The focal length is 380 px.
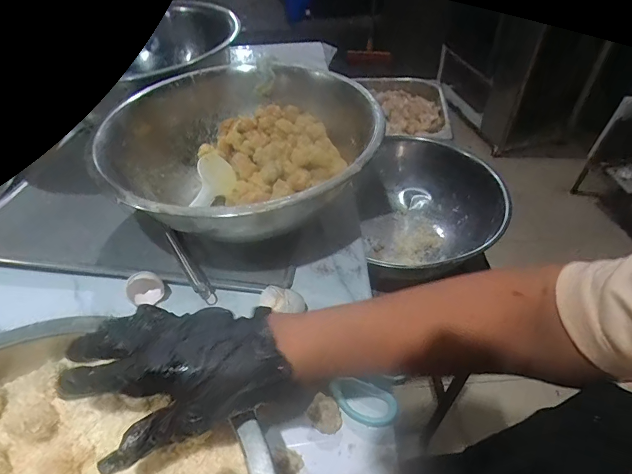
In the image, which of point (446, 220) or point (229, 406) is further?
point (446, 220)

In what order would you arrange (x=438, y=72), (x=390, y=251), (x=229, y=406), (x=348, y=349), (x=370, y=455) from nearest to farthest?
1. (x=229, y=406)
2. (x=348, y=349)
3. (x=370, y=455)
4. (x=390, y=251)
5. (x=438, y=72)

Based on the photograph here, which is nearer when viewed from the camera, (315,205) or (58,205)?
(315,205)

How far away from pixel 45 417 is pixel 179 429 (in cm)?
15.1

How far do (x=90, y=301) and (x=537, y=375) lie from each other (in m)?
0.475

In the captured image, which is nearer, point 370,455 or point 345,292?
point 370,455

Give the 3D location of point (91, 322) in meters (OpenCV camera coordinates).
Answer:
(-0.205, 0.078, 0.345)

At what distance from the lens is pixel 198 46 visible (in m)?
0.824

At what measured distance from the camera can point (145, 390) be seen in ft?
0.825

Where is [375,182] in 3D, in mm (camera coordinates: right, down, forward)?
(114, -104, 725)

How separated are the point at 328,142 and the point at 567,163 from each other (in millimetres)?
1710

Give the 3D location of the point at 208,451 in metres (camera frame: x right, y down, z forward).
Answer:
(-0.087, 0.174, 0.307)

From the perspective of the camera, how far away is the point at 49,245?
1.614 feet

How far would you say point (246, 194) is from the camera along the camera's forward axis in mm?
495

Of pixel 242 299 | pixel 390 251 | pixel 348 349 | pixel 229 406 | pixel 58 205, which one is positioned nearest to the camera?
pixel 229 406

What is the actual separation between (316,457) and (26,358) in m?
0.291

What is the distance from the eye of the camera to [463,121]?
189.6 cm

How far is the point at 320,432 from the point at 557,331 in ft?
0.710

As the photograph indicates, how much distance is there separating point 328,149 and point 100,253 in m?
0.324

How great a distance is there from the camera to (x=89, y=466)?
0.306m

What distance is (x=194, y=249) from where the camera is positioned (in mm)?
474

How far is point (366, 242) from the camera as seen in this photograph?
0.687 m

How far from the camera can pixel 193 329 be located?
26.9cm
